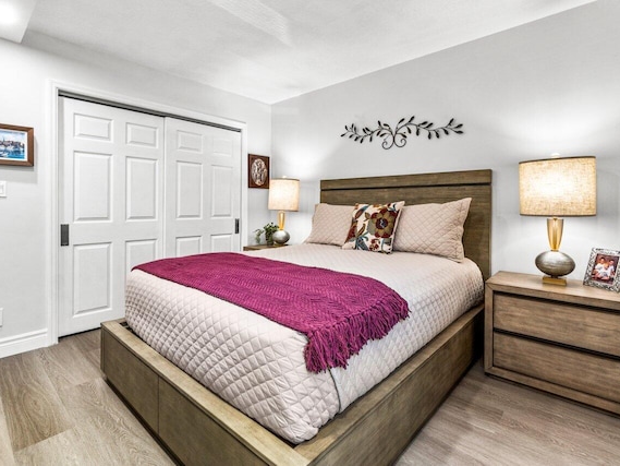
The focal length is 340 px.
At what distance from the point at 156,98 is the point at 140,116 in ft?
0.79

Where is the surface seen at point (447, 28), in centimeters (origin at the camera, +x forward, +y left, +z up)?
(254, -102, 152)

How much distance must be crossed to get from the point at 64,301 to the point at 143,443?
1851 millimetres

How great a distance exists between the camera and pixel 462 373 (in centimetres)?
216

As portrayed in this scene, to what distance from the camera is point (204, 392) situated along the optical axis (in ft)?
4.26

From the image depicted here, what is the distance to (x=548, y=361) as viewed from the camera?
1.98m

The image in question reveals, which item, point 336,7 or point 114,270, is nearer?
point 336,7

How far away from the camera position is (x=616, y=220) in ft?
7.14

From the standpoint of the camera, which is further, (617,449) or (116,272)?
(116,272)

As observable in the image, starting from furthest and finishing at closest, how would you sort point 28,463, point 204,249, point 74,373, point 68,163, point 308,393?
point 204,249
point 68,163
point 74,373
point 28,463
point 308,393

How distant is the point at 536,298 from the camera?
6.59 feet

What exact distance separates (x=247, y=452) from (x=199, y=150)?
3216 millimetres

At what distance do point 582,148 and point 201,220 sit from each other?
336 centimetres

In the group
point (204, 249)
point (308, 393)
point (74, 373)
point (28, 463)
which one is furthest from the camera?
point (204, 249)

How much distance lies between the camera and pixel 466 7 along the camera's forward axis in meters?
2.26

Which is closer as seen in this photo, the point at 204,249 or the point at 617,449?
the point at 617,449

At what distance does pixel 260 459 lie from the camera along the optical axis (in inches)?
39.5

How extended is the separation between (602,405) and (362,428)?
152 cm

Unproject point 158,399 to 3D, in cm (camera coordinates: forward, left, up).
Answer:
(150, 67, -73)

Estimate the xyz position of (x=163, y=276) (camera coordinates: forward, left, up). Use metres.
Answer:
(1.80, 0.77, -0.23)

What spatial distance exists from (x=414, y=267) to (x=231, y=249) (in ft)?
8.18

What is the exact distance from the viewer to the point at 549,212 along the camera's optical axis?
202 cm

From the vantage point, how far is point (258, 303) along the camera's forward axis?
51.3 inches
